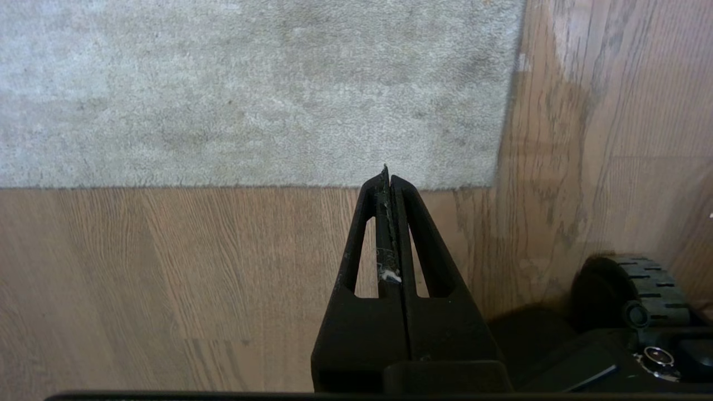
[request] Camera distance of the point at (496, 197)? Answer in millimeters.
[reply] Along the camera's viewing axis, the point at (496, 197) is 496 mm out.
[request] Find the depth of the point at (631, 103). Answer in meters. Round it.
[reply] The point at (631, 103) is at a depth of 0.44 m.
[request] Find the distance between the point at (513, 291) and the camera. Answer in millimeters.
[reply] The distance from the camera to the point at (513, 291) is 561 mm.
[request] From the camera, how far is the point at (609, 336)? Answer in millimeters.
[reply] From the lens, the point at (609, 336) is about 363 mm away.
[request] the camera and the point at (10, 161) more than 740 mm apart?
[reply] Nope
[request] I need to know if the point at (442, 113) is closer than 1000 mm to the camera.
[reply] Yep
